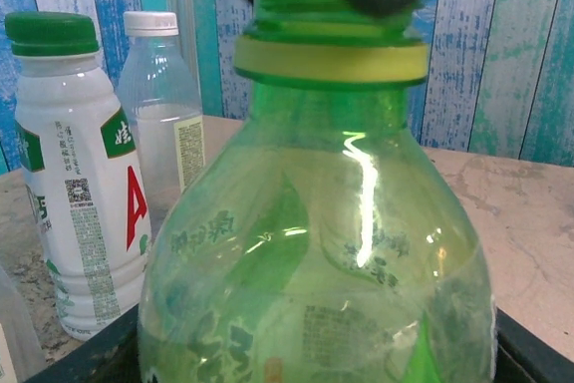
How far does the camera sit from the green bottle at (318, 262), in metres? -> around 0.054 m
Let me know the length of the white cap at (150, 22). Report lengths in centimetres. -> around 3.9 cm
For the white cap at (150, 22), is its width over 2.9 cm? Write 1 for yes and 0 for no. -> 0
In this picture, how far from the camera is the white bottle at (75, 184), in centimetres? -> around 21.1 cm
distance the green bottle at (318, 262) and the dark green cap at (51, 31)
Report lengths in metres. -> around 0.206 m
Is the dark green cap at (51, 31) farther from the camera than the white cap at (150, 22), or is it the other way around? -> the white cap
